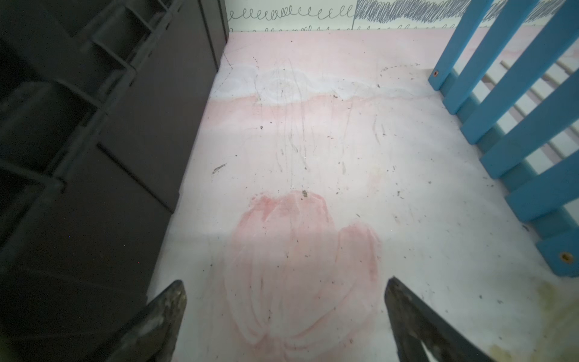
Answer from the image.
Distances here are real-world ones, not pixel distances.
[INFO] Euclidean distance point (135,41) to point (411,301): 16.9 cm.
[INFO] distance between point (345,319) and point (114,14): 19.6 cm.
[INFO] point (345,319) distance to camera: 12.5 cm.
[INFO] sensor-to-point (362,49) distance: 29.0 cm.
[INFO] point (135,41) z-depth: 10.3 cm.
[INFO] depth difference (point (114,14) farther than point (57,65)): 2.4 cm.
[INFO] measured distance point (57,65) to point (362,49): 31.9 cm.
